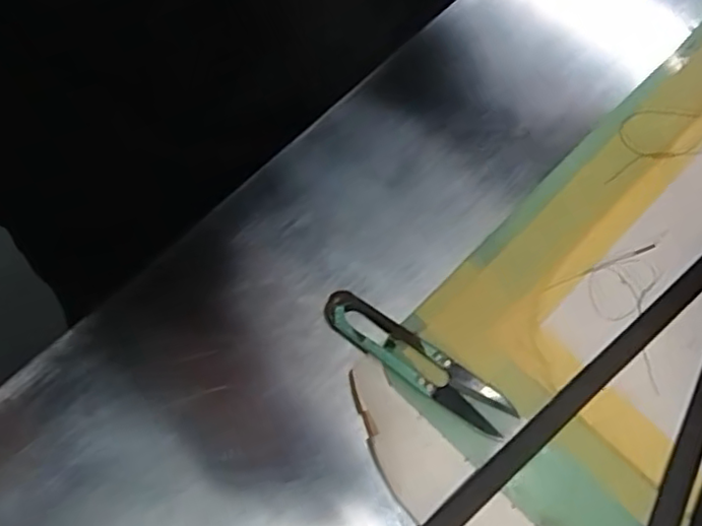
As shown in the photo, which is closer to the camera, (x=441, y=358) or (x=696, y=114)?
(x=441, y=358)

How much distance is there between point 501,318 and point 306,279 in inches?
4.08

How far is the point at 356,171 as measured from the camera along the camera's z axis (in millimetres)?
374

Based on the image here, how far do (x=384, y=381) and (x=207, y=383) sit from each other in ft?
0.306

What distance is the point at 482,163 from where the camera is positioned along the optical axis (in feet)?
1.234

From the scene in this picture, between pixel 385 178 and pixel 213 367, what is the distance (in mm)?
145

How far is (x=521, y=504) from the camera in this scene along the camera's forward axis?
0.295 meters

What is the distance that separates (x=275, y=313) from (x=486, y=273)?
0.372 feet

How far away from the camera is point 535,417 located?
1.012 ft

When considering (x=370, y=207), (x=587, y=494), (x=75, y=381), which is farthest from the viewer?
(x=370, y=207)

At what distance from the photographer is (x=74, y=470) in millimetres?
306

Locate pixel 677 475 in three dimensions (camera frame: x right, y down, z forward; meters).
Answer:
(0.152, 0.099, 0.297)

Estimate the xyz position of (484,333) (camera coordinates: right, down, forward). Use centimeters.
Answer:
(6.8, 3.6, 32.4)

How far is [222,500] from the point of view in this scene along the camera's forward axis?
313 mm

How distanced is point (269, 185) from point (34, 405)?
0.170 metres

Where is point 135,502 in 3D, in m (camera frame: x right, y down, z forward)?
(-0.104, 0.116, 0.308)

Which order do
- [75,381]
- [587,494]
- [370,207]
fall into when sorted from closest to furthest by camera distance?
[587,494]
[75,381]
[370,207]

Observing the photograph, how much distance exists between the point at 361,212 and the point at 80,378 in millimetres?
173

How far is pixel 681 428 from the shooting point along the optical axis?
0.304 meters

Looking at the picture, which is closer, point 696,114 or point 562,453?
point 562,453

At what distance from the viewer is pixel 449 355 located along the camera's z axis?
319 mm

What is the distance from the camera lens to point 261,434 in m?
0.324

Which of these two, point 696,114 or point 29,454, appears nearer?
point 29,454
